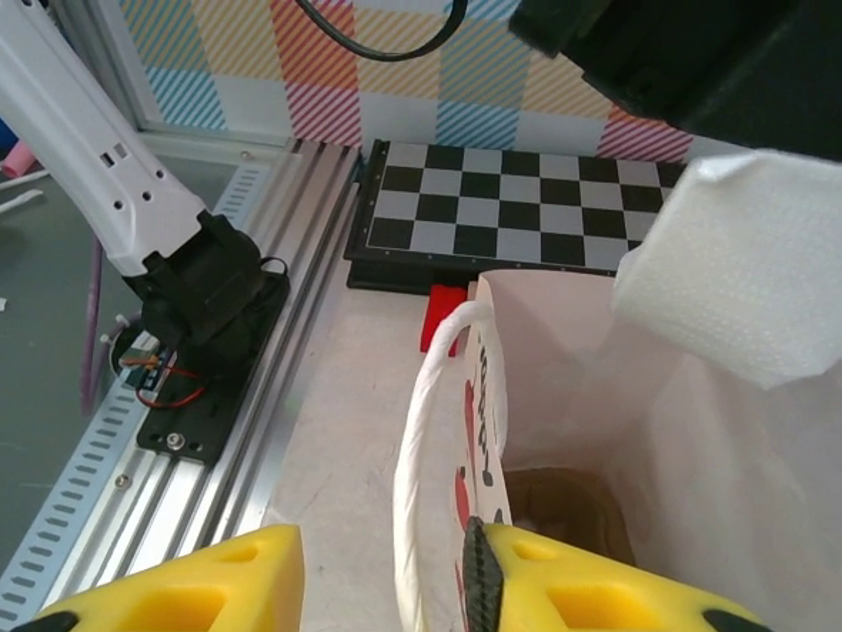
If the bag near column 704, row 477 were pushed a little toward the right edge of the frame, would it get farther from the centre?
Yes.
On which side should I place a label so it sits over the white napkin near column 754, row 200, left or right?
Right.
